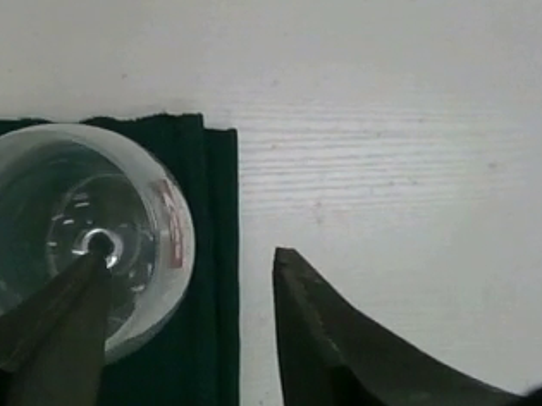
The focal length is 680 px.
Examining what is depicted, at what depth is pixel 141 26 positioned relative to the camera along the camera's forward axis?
0.386 metres

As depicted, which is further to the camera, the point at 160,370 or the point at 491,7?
the point at 491,7

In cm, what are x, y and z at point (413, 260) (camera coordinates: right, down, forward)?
(8.1, 3.2, 39.7)

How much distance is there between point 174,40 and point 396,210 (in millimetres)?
161

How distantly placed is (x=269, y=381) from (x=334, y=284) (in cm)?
6.5

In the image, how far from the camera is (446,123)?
0.406m

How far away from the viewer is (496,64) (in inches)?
16.28

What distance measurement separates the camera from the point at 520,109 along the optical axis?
41.3 cm

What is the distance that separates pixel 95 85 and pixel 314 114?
12.7 centimetres

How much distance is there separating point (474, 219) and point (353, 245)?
0.073 metres

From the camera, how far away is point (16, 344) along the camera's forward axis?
0.295 ft

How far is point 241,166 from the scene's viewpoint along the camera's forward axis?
387 mm

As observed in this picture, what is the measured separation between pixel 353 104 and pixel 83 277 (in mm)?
296

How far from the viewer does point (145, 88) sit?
1.258 ft

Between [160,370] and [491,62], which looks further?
[491,62]

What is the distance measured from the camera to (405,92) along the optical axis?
1.327 ft

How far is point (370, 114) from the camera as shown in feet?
1.314

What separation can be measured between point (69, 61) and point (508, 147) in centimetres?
26.0

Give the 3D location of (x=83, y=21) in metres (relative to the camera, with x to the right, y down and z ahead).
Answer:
(-0.108, -0.105, 0.382)

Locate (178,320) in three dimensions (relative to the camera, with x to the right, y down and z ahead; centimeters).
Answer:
(-5.1, 6.4, 37.0)
